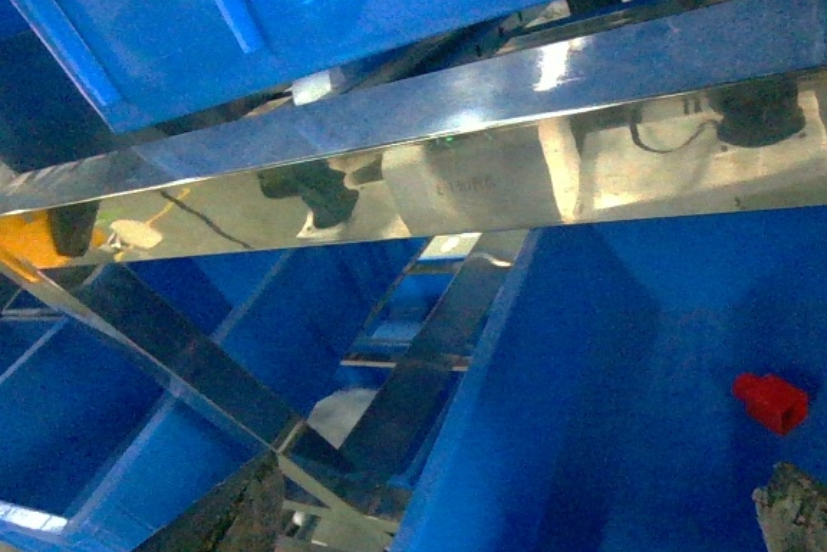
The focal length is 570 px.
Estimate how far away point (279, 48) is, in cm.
23.6
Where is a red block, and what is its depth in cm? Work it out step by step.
Pixel: (774, 400)
Endpoints: (757, 421), (782, 378)
Span in pixels = sqrt((782 - 757)^2 + (421 - 378)^2) = 50 px
Actual span ≈ 4.4 cm
Distance = focal length * actual span / span in pixels = 570 * 4.4 / 50 = 50.2 cm
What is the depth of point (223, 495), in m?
0.09
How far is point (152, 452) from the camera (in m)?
0.54
